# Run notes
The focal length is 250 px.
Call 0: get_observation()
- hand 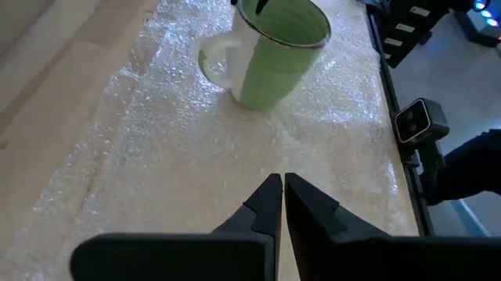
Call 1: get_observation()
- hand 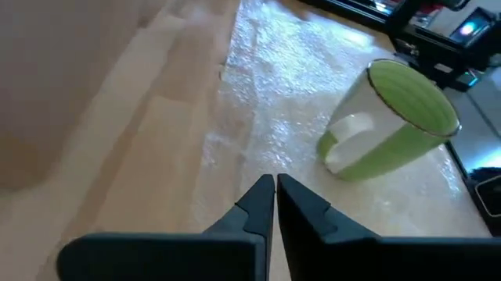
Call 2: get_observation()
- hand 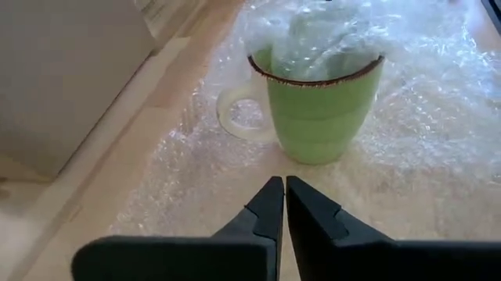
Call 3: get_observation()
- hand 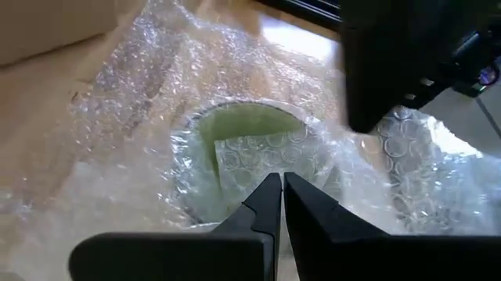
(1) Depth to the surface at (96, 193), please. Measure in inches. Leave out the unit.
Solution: 7.4
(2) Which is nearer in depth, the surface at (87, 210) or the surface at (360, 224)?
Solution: surface at (360, 224)
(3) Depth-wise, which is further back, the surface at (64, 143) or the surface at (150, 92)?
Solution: surface at (150, 92)
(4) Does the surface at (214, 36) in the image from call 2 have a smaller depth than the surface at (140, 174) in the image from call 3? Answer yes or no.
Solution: no
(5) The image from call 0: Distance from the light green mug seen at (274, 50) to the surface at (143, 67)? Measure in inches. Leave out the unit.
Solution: 6.6
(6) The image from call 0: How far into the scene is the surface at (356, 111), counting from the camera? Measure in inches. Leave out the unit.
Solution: 12.7
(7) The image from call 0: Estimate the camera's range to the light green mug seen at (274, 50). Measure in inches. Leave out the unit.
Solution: 7.9
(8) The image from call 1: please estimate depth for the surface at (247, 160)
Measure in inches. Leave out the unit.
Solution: 9.7
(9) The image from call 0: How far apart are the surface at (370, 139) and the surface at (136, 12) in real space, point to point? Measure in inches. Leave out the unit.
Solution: 13.5
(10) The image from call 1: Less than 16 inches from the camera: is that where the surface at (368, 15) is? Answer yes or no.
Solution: no
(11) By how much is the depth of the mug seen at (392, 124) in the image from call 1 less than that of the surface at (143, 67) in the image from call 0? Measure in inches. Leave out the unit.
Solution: 4.0
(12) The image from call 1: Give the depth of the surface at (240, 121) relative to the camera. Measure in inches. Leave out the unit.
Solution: 10.7
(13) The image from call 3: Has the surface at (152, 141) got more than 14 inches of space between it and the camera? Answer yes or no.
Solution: no
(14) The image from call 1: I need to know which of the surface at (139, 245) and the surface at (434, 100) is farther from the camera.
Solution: surface at (434, 100)
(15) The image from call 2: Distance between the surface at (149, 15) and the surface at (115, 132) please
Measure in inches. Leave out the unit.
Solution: 12.0
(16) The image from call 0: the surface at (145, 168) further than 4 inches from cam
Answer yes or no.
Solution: yes
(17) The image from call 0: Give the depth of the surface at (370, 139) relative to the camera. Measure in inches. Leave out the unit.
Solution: 12.0
